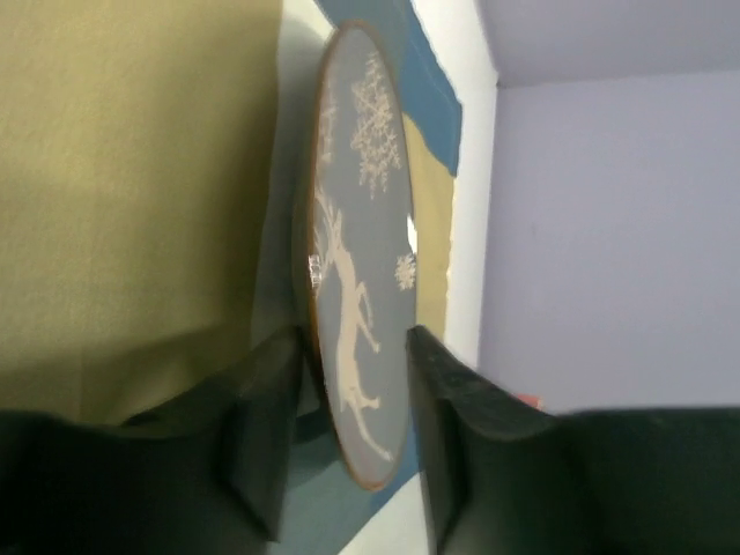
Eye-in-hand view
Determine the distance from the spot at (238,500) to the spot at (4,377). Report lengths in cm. Approximately 6.0 centimeters.
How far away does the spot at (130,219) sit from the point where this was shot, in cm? Around 12.2 centimeters.
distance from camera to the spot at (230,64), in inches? Roughly 6.1 inches.
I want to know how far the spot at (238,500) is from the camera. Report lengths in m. Around 0.079 meters.
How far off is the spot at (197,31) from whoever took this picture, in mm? Around 141 millimeters.
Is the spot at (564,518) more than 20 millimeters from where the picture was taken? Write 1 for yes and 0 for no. 1
